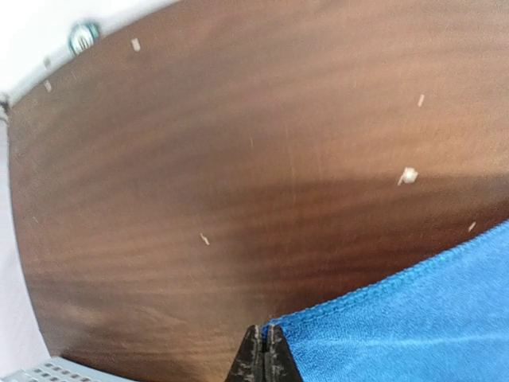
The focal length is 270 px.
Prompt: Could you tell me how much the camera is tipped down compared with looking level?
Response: 78 deg

